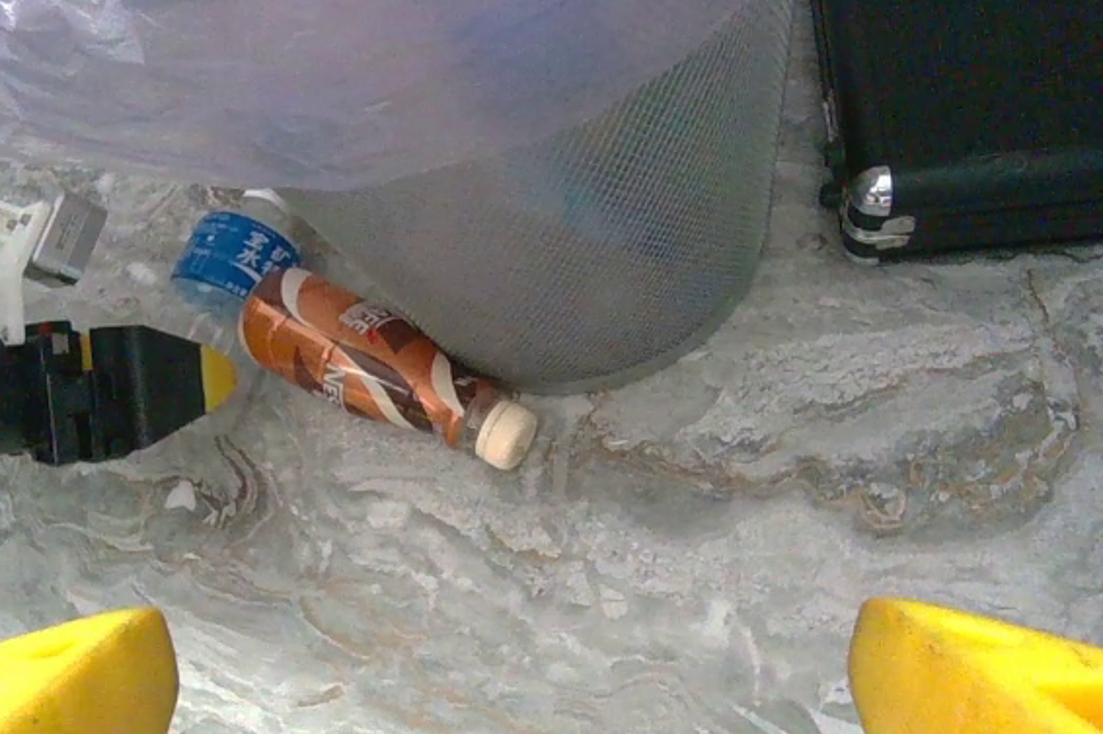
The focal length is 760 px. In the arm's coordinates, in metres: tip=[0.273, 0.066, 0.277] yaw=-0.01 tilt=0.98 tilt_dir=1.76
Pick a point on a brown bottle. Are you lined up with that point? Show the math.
Brown bottle: at (365, 376)
Where the gripper would land if it went straight down: (700, 732)
Offset right in the image: about -0.136 m
Offset up in the image: about 0.160 m
Image right, in the arm's axes = (cos(yaw), sin(yaw)) = (cos(-0.01), sin(-0.01)) = (1.000, -0.010)
Image up, in the arm's axes = (-sin(yaw), cos(yaw)) = (0.010, 1.000)
Move = offset right * image right + offset up * image up = -0.136 * (1.000, -0.010) + 0.160 * (0.010, 1.000) = (-0.134, 0.161) m
Goal = tip + move = (0.273, 0.066) + (-0.134, 0.161) = (0.139, 0.227) m
Distance to move = sqrt((-0.134)^2 + 0.161^2) = 0.209 m
Lined up (within 0.02 m)? 0.209 >= 0.02, so no
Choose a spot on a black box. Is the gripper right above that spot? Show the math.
Black box: at (969, 41)
Where the gripper would land if it went straight down: (700, 732)
Offset right in the image: about 0.163 m
Offset up in the image: about 0.271 m
Image right, in the arm's axes = (cos(yaw), sin(yaw)) = (cos(-0.01), sin(-0.01)) = (1.000, -0.010)
Image up, in the arm's axes = (-sin(yaw), cos(yaw)) = (0.010, 1.000)
Move = offset right * image right + offset up * image up = 0.163 * (1.000, -0.010) + 0.271 * (0.010, 1.000) = (0.166, 0.269) m
Goal = tip + move = (0.273, 0.066) + (0.166, 0.269) = (0.439, 0.335) m
Distance to move = sqrt(0.166^2 + 0.269^2) = 0.316 m
Lined up (within 0.02 m)? 0.316 >= 0.02, so no
